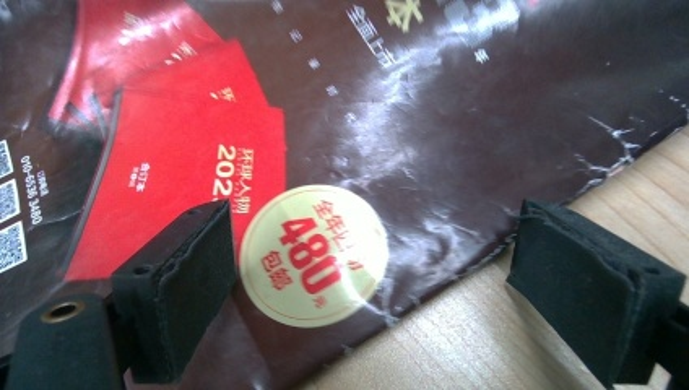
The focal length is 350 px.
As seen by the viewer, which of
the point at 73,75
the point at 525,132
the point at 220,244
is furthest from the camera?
the point at 73,75

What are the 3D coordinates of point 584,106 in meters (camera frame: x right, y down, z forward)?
(0.068, -0.025, 0.099)

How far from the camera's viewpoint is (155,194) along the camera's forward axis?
0.318 feet

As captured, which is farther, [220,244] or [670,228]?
[670,228]

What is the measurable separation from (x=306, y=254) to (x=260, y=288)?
0.017m

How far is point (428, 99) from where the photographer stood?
104mm

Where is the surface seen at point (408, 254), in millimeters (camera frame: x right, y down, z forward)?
(16, 14, 86)

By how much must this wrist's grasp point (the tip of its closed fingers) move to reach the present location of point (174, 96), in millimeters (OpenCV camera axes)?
(-63, -38, 1)

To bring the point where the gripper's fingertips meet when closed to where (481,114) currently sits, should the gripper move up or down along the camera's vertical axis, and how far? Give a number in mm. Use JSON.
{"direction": "up", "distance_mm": 30}

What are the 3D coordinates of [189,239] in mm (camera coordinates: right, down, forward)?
(-29, 9, 67)

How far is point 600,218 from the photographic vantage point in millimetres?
99

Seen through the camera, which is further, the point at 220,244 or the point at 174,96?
the point at 174,96

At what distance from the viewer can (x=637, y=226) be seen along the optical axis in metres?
0.103

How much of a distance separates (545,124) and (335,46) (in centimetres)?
6.8

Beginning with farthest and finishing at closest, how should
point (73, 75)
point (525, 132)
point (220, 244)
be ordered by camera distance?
point (73, 75) → point (525, 132) → point (220, 244)

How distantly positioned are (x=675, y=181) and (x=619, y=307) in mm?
82

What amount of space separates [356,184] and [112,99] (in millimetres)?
84

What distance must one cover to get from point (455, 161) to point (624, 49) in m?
0.063

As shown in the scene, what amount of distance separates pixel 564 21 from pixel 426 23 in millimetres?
41

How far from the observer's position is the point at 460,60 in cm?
10.7

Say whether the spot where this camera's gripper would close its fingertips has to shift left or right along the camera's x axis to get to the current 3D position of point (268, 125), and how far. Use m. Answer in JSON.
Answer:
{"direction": "left", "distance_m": 0.031}

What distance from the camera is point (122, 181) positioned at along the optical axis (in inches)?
3.89

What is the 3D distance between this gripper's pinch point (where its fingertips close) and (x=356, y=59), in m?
0.050

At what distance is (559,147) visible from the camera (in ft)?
0.311

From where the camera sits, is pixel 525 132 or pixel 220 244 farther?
pixel 525 132

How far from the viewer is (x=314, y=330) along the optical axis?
0.287 feet

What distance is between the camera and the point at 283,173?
9.8cm
